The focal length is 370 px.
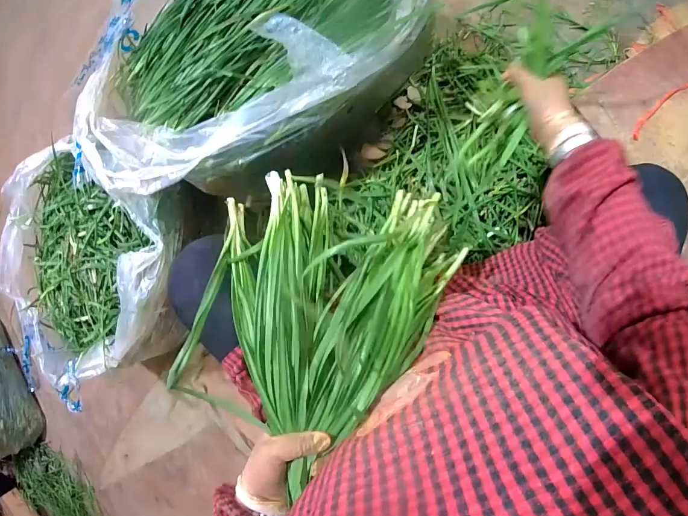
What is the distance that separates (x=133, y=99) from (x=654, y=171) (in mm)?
817

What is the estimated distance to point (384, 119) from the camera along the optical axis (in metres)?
0.68

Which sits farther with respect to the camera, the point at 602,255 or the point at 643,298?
the point at 602,255

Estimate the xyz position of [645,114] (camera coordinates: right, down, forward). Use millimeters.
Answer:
(457, -246, 402)

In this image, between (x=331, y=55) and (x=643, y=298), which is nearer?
(x=643, y=298)

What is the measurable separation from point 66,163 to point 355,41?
2.243ft

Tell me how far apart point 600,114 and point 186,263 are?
0.59 metres

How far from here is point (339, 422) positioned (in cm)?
32.8

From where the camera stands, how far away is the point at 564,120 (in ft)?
1.03

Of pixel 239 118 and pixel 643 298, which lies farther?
pixel 239 118

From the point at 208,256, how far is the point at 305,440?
22.5cm

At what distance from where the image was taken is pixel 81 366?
0.56m

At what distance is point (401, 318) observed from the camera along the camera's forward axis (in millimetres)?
344

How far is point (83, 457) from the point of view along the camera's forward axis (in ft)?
3.55

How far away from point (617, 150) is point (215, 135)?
48.9 cm

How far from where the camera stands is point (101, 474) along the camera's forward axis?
105.0 cm

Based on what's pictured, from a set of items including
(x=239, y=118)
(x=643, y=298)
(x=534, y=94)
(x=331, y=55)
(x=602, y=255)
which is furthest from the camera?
(x=239, y=118)

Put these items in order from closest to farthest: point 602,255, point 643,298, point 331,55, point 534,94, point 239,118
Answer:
1. point 643,298
2. point 602,255
3. point 534,94
4. point 331,55
5. point 239,118

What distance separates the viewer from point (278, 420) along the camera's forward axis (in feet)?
1.07

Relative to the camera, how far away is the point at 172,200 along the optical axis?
60.0cm

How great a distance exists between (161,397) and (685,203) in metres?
1.20

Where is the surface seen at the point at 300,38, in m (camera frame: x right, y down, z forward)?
(-0.063, -0.298, 0.435)

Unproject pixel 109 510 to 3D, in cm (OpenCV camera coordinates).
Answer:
(-101.8, 99.7, 103.7)
